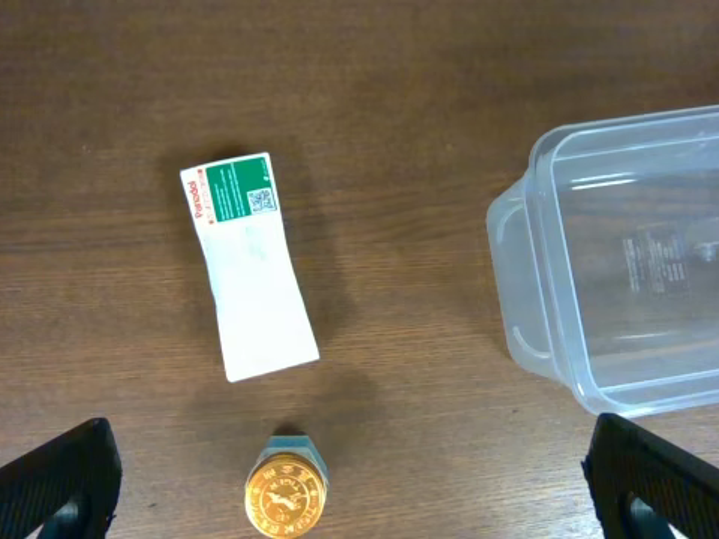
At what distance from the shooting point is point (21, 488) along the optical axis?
68mm

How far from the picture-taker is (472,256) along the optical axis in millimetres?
311

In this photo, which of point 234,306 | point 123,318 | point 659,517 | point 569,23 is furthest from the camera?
point 569,23

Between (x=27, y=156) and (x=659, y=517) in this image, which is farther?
(x=27, y=156)

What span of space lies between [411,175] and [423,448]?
170 millimetres

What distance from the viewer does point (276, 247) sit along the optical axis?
26.6 cm

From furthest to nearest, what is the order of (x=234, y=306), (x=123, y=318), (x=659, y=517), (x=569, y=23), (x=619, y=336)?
(x=569, y=23) → (x=619, y=336) → (x=123, y=318) → (x=234, y=306) → (x=659, y=517)

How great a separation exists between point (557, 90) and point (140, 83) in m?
0.274

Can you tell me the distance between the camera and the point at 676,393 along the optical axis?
0.227m

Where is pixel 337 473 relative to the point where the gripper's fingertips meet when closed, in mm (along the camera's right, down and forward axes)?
(-12, 88, 193)

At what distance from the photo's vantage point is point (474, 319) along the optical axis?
307 mm

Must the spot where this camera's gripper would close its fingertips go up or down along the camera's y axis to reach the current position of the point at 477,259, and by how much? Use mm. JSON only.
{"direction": "up", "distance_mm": 40}

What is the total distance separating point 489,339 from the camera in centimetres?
30.6

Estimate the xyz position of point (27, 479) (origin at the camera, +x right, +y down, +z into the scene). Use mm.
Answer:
(-48, 31, 70)

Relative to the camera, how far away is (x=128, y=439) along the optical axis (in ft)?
0.915

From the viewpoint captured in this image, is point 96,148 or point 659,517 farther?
point 96,148

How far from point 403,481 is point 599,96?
286 millimetres

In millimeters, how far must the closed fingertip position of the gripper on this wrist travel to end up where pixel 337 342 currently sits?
202

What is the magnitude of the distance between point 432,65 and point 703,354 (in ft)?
0.862

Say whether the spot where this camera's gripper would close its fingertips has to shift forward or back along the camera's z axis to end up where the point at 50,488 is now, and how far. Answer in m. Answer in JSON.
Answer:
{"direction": "back", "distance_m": 0.021}

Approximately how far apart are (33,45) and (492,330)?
337mm

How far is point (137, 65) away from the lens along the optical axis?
0.305m

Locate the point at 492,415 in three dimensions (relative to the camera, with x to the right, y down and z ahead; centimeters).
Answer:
(8.2, 9.1, 30.1)

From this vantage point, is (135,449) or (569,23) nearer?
(135,449)

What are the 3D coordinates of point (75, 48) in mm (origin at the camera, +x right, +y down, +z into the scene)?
(-178, -138, 302)

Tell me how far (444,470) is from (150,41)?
0.325 m

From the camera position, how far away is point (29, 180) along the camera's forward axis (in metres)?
0.290
